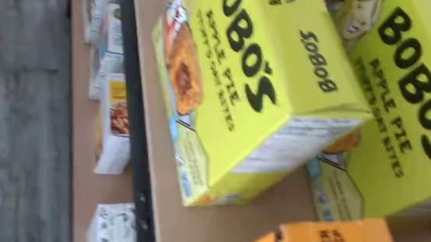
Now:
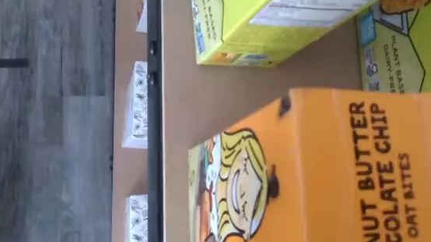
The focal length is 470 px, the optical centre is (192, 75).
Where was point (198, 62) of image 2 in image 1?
[185, 204]
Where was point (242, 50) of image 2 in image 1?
[223, 192]
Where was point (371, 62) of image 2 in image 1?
[320, 192]
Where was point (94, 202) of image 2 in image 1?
out of view
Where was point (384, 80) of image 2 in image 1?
[333, 206]
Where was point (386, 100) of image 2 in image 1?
[342, 226]
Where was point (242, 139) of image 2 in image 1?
out of view
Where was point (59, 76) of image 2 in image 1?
[14, 227]
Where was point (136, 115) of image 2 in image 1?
out of view
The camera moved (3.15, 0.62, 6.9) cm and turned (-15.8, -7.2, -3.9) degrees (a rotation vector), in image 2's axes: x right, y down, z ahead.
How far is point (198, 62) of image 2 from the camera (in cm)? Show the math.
Match in image 1: (185, 204)
Lens distortion: small
With the camera's turn undone = (185, 204) rotated by (15.8, 7.2, 3.9) degrees = (240, 73)
Disparity in x = 240 − 198 = 42 px
Pixels from centre = 240 − 192 = 48 px
Depth = (focal length × move right − pixels from centre × move ahead) / disparity = (470 × 3.15 − 48 × 6.9) / 42 = (1480.5 − 331.2) / 42 = 1149.3 / 42 = 27.4 cm
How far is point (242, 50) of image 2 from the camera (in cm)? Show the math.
Match in image 1: (223, 192)
Lens distortion: small
With the camera's turn undone = (223, 192) rotated by (15.8, 7.2, 3.9) degrees = (278, 65)
Disparity in x = 278 − 242 = 36 px
Pixels from centre = 278 − 192 = 86 px
Depth = (focal length × move right − pixels from centre × move ahead) / disparity = (470 × 3.15 − 86 × 6.9) / 36 = (1480.5 − 593.4) / 36 = 887.1 / 36 = 24.6 cm
